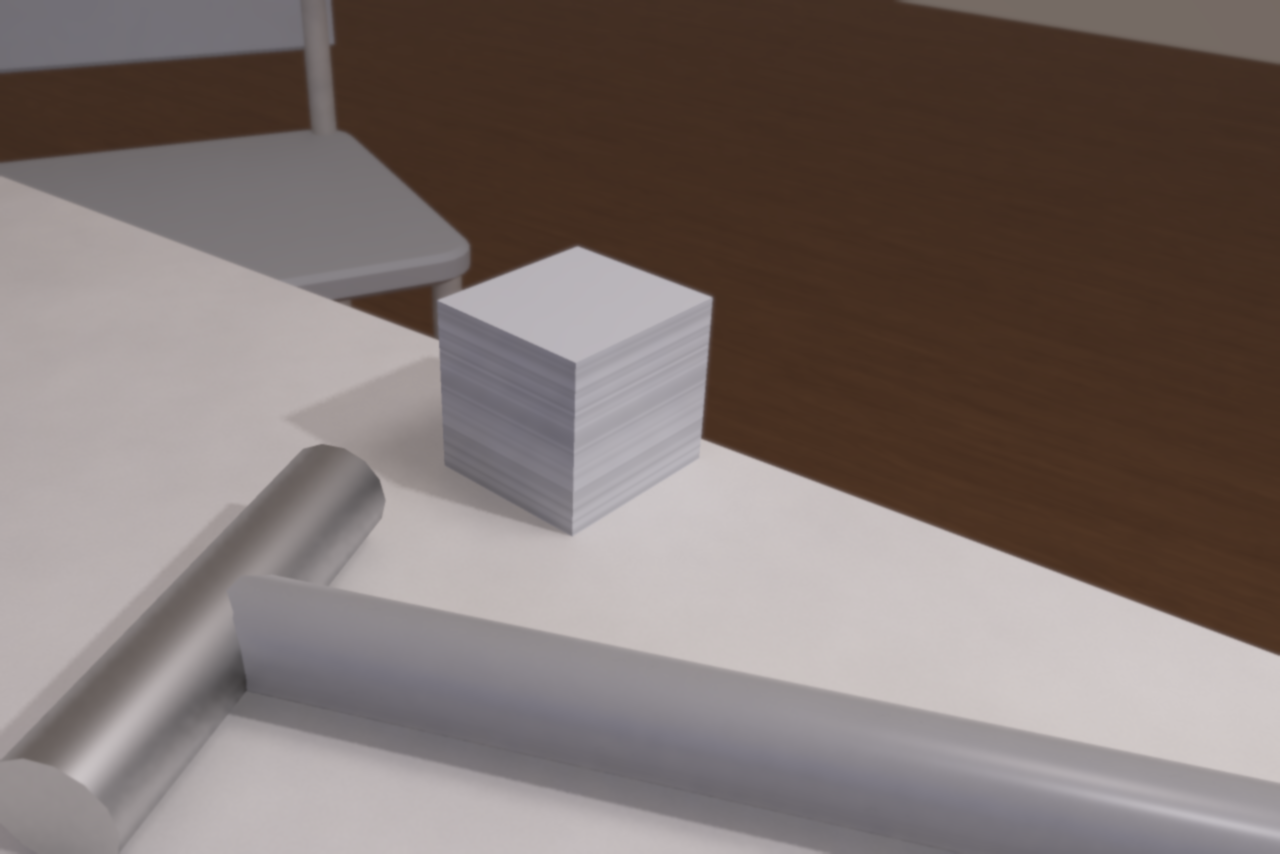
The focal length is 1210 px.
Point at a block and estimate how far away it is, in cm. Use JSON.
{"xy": [573, 384], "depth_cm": 29.4}
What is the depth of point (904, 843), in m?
0.235
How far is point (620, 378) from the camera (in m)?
0.308
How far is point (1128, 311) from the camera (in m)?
2.199
